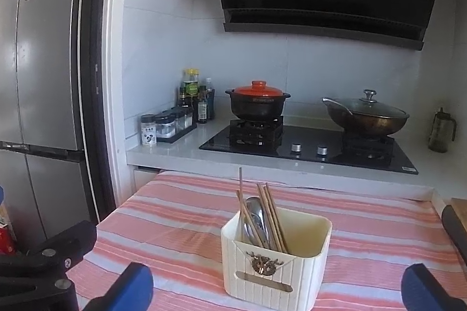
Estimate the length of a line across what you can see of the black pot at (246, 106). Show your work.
True size ≈ 20.0 cm
Edges: (230, 104), (283, 108)
Size in pixels = √((283 − 230)² + (108 − 104)²) = 53 px
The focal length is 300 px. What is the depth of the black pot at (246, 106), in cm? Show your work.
Depth = focal length × true size ÷ size in pixels = 300 × 20.0 ÷ 53 = 113.2 cm
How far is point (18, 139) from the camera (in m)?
1.00
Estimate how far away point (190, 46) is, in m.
1.35
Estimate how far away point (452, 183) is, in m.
0.88
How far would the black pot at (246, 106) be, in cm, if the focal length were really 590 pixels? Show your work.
Depth = focal length × true size ÷ size in pixels = 590 × 20.0 ÷ 53 = 222.6 cm
